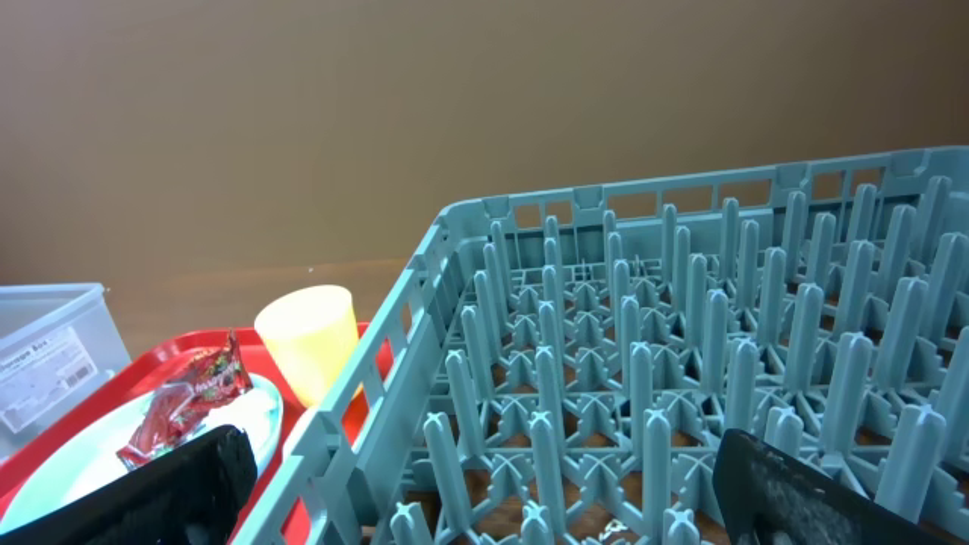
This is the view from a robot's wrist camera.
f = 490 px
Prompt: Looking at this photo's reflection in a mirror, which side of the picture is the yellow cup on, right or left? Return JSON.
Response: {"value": "right"}

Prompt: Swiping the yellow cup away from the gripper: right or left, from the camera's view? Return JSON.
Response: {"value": "left"}

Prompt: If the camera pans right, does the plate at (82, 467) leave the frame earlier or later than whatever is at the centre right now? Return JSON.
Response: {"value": "earlier"}

